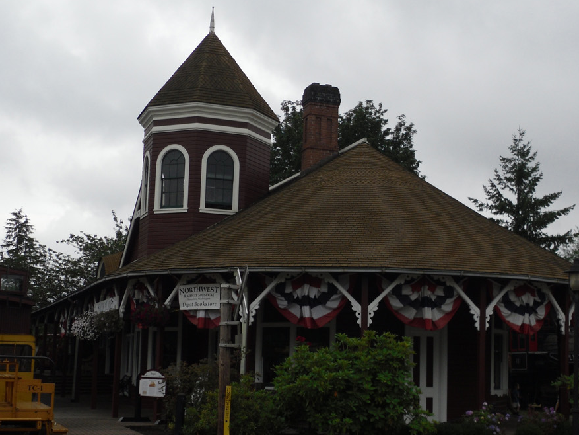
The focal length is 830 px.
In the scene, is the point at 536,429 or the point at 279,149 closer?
the point at 536,429

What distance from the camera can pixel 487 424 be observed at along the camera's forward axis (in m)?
16.0

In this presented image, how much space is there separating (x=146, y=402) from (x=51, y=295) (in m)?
23.2

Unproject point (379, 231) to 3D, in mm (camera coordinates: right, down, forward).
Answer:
(2039, 321, 18828)

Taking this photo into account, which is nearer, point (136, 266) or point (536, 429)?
point (536, 429)

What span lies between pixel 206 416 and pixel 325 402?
216cm

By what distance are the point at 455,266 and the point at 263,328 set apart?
195 inches

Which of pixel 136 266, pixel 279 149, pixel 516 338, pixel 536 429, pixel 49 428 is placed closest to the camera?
pixel 49 428

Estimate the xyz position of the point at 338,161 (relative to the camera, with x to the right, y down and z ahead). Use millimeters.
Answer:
(1401, -1589, 23829)

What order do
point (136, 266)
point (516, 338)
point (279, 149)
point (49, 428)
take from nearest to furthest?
point (49, 428) → point (136, 266) → point (516, 338) → point (279, 149)

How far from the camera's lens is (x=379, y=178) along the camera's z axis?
73.2 feet

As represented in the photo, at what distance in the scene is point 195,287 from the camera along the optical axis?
17.2m

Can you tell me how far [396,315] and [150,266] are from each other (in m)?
5.81

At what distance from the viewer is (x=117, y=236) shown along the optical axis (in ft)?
155

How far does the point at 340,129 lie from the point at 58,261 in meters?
16.6

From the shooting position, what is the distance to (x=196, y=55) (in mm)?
26636

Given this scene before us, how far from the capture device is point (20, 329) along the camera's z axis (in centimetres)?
2123

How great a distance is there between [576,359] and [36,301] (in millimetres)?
34349

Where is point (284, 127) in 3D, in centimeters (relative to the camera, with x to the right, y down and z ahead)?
(-23, -493, 4609)

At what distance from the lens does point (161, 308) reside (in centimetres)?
1828

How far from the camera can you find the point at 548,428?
53.3ft

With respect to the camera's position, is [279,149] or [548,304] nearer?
[548,304]

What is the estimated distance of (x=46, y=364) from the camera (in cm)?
1416
